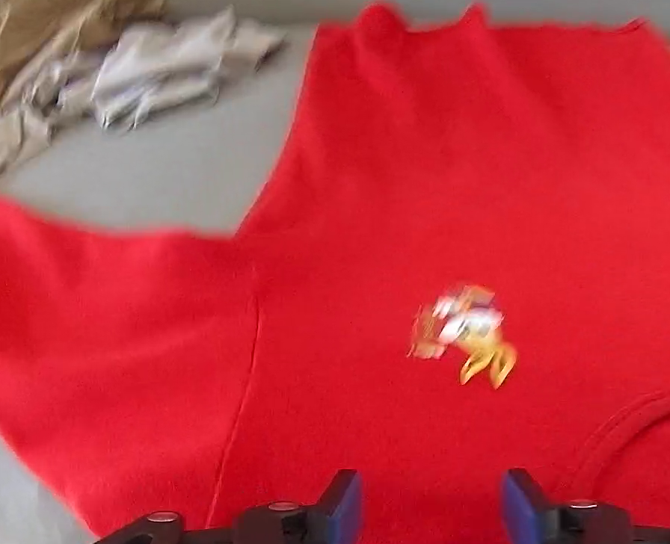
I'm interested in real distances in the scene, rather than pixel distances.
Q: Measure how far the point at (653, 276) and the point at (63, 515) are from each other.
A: Roughly 28.1 centimetres
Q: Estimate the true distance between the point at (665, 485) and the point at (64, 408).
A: Roughly 23.3 centimetres
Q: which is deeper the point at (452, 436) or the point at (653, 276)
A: The point at (653, 276)
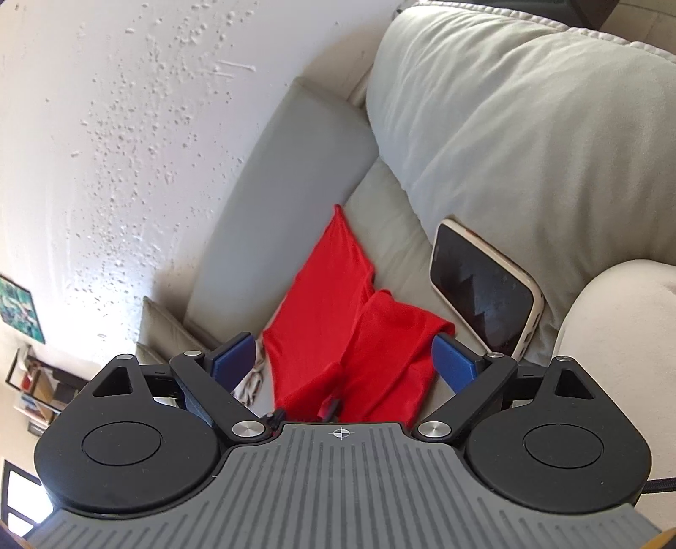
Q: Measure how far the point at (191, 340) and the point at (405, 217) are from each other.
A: Roughly 90.0 centimetres
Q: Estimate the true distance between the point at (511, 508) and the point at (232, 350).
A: Roughly 10.2 centimetres
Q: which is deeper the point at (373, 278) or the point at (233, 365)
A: The point at (373, 278)
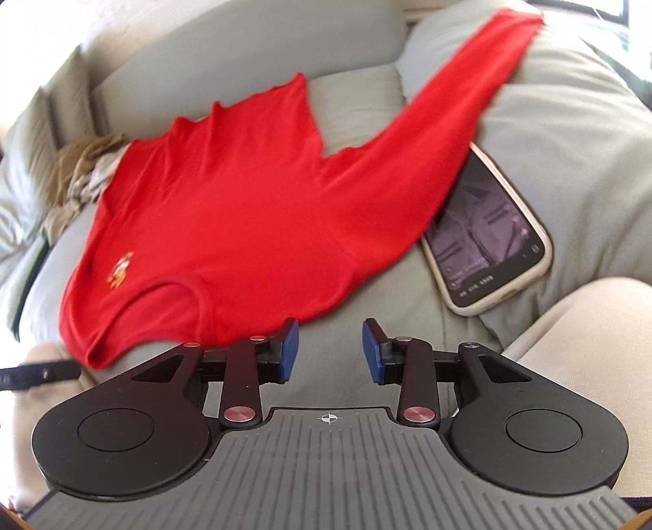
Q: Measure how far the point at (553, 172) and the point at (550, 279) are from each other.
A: Roughly 7.9 centimetres
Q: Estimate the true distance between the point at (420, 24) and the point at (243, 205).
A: Roughly 51.2 centimetres
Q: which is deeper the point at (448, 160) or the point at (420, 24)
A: The point at (420, 24)
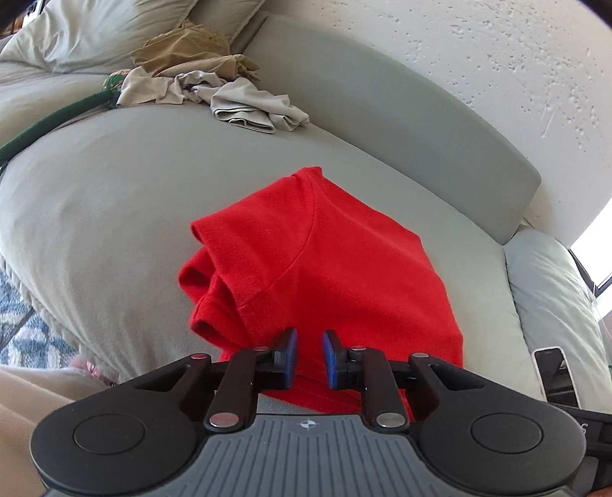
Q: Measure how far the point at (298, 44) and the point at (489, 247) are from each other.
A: Roughly 68.4 centimetres
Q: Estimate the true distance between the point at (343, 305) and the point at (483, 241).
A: Roughly 53.7 centimetres
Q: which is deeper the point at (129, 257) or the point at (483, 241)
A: The point at (483, 241)
